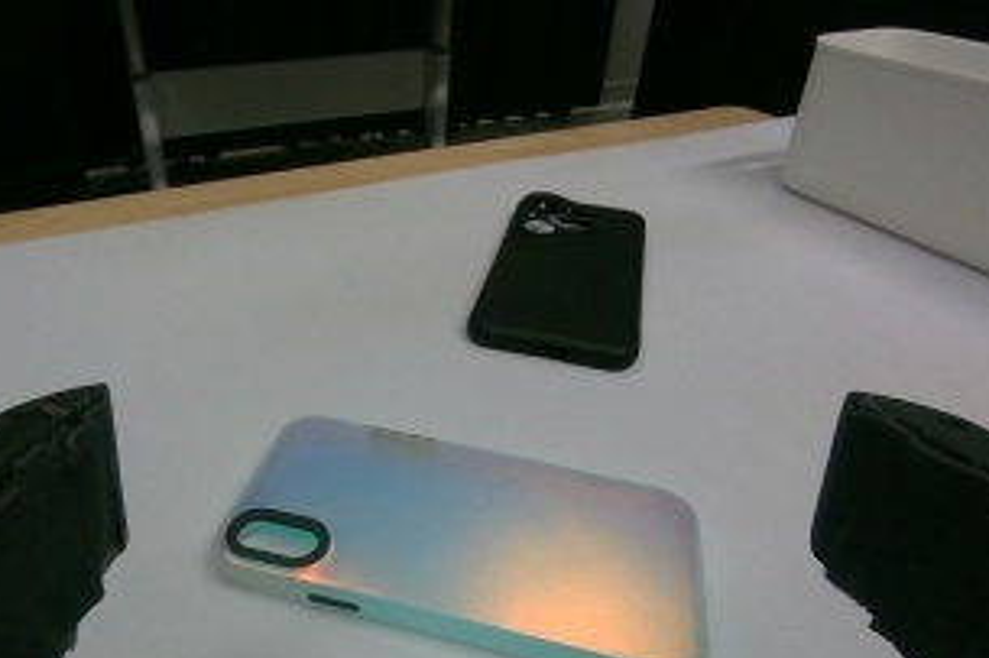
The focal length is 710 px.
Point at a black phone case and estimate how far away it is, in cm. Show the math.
Location: (559, 283)
Edges: (495, 265), (641, 293)
Size in pixels = √((641 - 495)² + (293 - 265)²) = 149 px
True size ≈ 7.4 cm
Depth = focal length · true size / size in pixels = 710 · 7.4 / 149 = 35.3 cm
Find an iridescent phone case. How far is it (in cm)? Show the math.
Location: (468, 546)
Edges: (246, 490), (702, 604)
Size in pixels = √((702 - 246)² + (604 - 490)²) = 470 px
True size ≈ 14.6 cm
Depth = focal length · true size / size in pixels = 710 · 14.6 / 470 = 22.1 cm
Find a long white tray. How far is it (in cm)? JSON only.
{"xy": [948, 153], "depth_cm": 39.1}
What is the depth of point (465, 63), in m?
2.369
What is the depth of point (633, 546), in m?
0.224
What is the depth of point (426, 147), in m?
1.964
